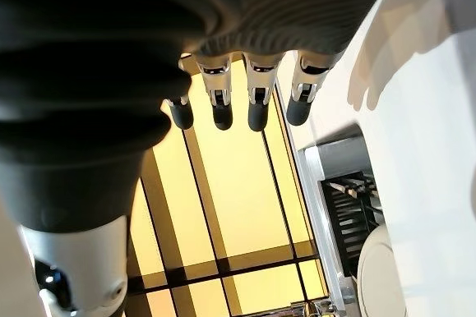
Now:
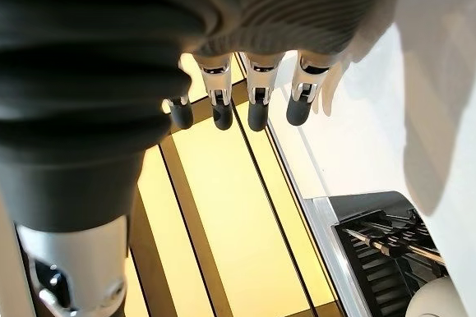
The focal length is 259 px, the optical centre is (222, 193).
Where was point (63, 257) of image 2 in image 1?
on the gripper
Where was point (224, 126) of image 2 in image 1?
on the gripper
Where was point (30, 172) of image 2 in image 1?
on the gripper
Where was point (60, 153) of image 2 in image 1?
on the gripper
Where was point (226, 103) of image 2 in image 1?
on the gripper
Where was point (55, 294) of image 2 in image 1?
on the gripper
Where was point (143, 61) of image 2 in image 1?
on the gripper
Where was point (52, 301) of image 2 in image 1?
on the gripper
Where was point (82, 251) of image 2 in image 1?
on the gripper
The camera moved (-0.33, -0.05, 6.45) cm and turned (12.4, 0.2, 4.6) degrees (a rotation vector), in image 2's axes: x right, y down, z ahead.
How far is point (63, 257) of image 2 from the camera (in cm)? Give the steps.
In image 1: it moves with the camera, so can't triangulate
Estimated depth ≈ 6.3 cm
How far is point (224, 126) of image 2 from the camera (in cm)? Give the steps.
In image 1: it moves with the camera, so can't triangulate
Estimated depth ≈ 16.6 cm
